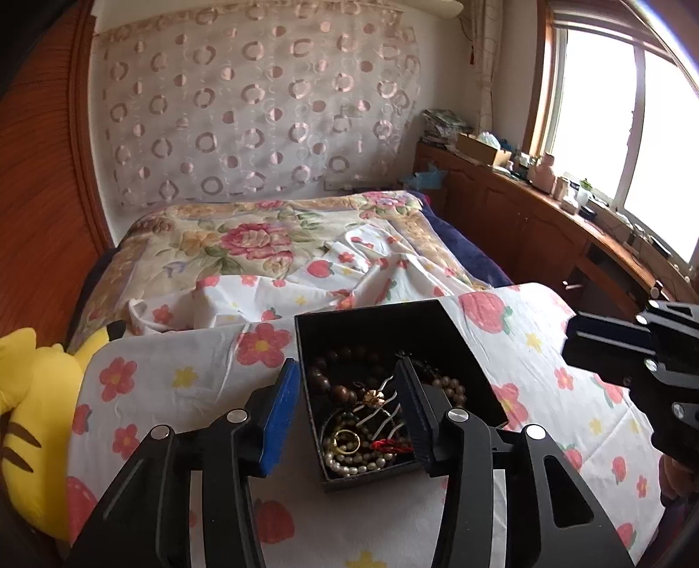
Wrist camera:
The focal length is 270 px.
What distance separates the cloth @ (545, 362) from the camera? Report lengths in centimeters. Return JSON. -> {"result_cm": 25.5}
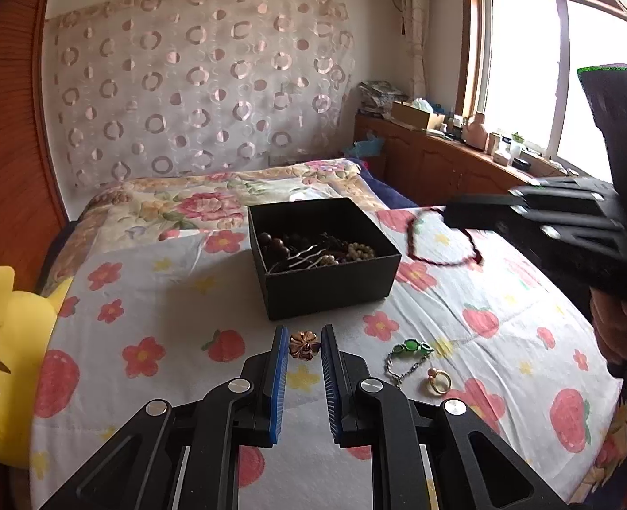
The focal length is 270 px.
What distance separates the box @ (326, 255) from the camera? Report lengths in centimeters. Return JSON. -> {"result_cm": 30.2}
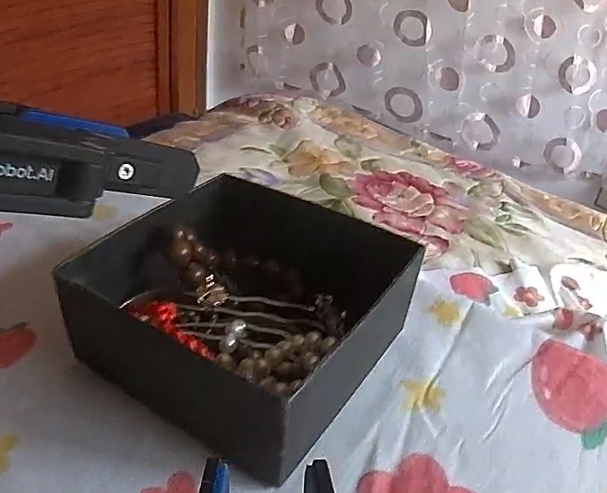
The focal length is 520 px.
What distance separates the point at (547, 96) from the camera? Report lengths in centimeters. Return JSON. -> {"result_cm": 174.8}
